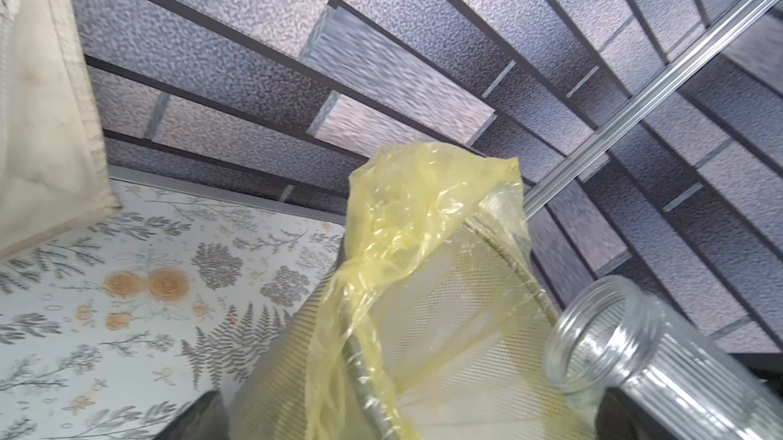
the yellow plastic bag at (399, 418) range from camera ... 17 centimeters
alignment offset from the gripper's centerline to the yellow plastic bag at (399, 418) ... Left 0 centimeters; down 8 centimeters
